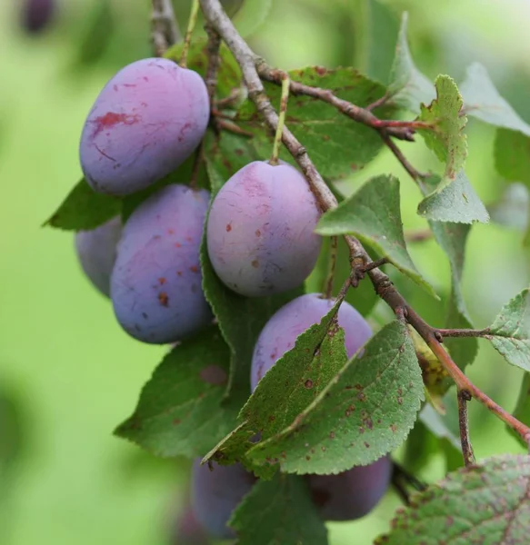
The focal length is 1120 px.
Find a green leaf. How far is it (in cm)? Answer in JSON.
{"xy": [455, 302], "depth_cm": 36.2}
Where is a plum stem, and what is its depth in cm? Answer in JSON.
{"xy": [281, 119], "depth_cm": 31.7}
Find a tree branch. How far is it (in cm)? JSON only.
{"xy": [465, 428], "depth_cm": 28.6}
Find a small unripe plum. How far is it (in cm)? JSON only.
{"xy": [162, 267], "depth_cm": 34.3}
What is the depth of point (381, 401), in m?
0.288
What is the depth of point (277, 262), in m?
0.314
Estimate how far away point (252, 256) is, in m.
0.314
